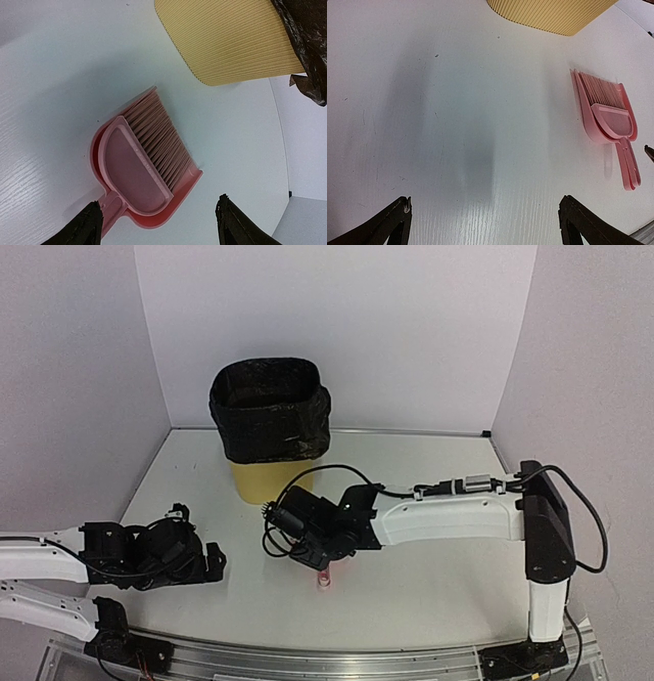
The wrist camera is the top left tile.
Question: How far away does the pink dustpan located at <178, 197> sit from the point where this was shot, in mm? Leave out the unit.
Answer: 215

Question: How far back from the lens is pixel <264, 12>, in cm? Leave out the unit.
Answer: 12.5

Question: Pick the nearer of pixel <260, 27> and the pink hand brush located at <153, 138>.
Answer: pixel <260, 27>

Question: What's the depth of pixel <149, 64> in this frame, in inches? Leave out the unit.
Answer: 8.9

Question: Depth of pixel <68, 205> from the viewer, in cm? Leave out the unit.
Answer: 15.9

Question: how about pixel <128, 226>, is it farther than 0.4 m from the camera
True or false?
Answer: False

